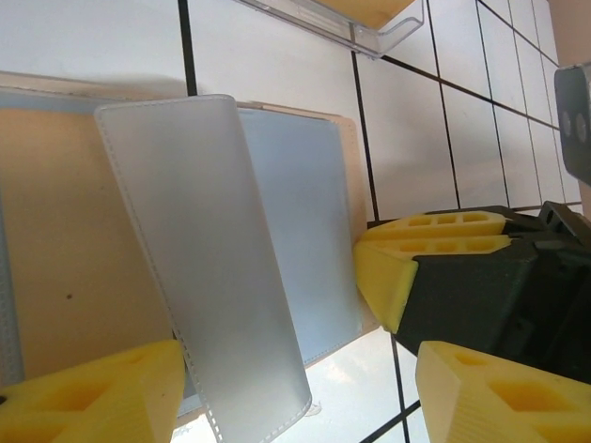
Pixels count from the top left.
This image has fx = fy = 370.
Tell me the distance from the viewpoint to pixel 54,87. Answer in inches. Use a full sentence.

The distance from the camera to pixel 54,87 is 4.1 inches.

Is pixel 355,431 less than 3 inches away from where the picture was taken?

No

how far is pixel 256,202 from pixel 424,149 in real life
Answer in inches. Use a full sentence.

Measured point to point, pixel 424,149 and pixel 256,202 are 6.2 inches apart.

Depth of pixel 252,295 from the viewer? Answer in inches. Use a full sentence.

The camera depth at pixel 252,295 is 4.5 inches.

Estimate the distance from the camera to pixel 68,304. Answer in inches. Use a full sentence.

Relative to the camera, pixel 68,304 sits at a depth of 3.7 inches.

Roughly how far is pixel 141,23 from pixel 252,295 in the actual scene? Answer in inches. Use a full sentence.

The distance separating pixel 141,23 and pixel 252,295 is roughly 3.8 inches.

From where the camera stands, is pixel 424,149 or pixel 256,202 closer? Use a full sentence.

Out of pixel 424,149 and pixel 256,202, closest to the camera is pixel 256,202.

